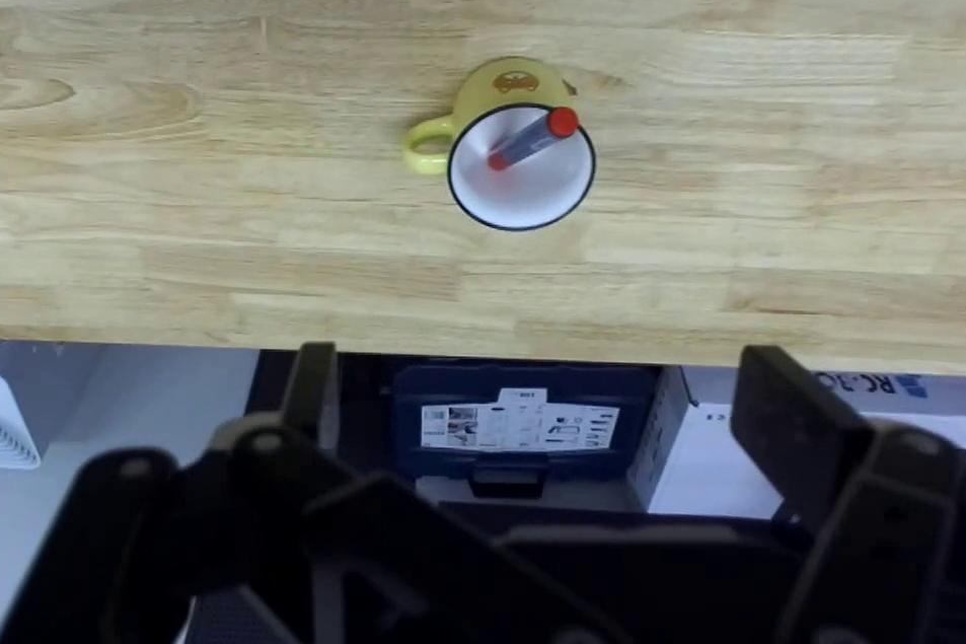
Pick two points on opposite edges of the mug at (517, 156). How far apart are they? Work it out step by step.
Actual span ~ 11.5 cm
Edges: (457, 92), (570, 212)
Span in the image = sqrt((570 - 457)**2 + (212 - 92)**2) = 165 px
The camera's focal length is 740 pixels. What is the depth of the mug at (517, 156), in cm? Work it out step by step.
Distance from the camera = focal length * actual span / span in the image = 740 * 11.5 / 165 = 51.6 cm
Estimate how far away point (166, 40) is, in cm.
53.6
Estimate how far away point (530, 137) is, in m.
0.464
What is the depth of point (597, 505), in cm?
123.9
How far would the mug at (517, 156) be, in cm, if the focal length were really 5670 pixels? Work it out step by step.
Distance from the camera = focal length * actual span / span in the image = 5670 * 11.5 / 165 = 395.2 cm
